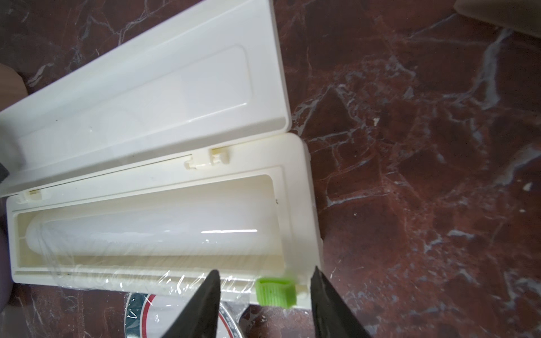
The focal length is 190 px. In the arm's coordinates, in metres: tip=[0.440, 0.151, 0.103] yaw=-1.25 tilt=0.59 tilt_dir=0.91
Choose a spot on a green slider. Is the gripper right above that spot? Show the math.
Green slider: at (275, 292)
Spot straight below the gripper: (299, 228)
Offset right in the image ≈ 0.002 m
Offset up in the image ≈ -0.009 m
Image right, in the arm's axes = (cos(yaw), sin(yaw)) = (cos(-1.25), sin(-1.25)) = (0.315, -0.949)
Image up, in the arm's axes = (-sin(yaw), cos(yaw)) = (0.949, 0.315)
Move = offset right × image right + offset up × image up = 0.002 × (0.315, -0.949) + (-0.009) × (0.949, 0.315) = (-0.008, -0.005) m
New position = tip + move = (0.440, 0.151) + (-0.008, -0.005) = (0.432, 0.146) m
Distance to move = √((-0.008)² + (-0.005)²) = 0.009 m
Lined up (within 0.02 m)? 0.009 < 0.02, so yes
